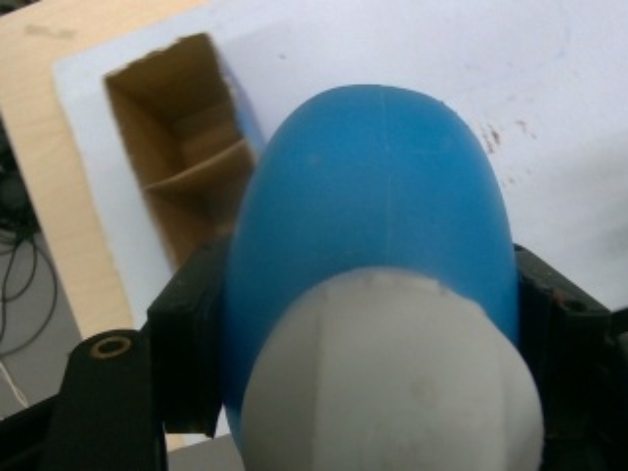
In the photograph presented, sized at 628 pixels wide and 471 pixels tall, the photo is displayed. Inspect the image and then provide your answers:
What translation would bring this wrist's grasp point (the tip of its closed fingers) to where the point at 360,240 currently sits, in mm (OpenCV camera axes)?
(-3, -7, -47)

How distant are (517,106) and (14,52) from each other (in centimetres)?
62.4

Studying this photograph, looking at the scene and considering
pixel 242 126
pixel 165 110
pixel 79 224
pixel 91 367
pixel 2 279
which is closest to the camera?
pixel 91 367

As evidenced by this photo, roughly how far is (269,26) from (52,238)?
386 millimetres

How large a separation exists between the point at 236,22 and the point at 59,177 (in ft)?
0.975

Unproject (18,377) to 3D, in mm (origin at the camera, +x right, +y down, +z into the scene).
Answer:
(-884, 426, 1264)

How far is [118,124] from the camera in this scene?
356 millimetres

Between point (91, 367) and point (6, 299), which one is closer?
point (91, 367)

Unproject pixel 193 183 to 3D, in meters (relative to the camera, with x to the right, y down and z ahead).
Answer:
(-0.116, -0.050, 0.409)

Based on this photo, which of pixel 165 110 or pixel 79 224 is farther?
pixel 79 224

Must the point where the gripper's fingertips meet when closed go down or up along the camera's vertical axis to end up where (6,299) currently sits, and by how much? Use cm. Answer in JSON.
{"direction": "down", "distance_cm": 18.1}

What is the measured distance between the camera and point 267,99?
1.674 ft

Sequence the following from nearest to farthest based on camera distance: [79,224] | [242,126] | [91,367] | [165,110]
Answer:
[91,367], [242,126], [165,110], [79,224]

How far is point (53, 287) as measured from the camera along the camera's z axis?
4.072ft

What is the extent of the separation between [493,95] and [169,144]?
0.375m

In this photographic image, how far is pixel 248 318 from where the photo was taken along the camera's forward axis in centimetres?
7.3

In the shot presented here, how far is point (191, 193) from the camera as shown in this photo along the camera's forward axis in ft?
1.506

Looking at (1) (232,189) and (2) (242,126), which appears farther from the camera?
(1) (232,189)

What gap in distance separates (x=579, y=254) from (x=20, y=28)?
74.1cm

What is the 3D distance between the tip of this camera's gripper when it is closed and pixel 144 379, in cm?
6.4

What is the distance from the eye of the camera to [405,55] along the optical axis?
500 mm

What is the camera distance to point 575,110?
49.1 cm

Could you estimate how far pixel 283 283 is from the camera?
69 mm

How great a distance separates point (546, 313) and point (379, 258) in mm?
34

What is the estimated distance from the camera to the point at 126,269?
1.759 feet

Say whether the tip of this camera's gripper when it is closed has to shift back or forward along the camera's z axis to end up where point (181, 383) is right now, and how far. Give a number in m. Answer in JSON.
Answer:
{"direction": "back", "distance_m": 0.041}

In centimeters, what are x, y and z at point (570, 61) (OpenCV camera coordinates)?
(29.7, -20.1, 49.0)
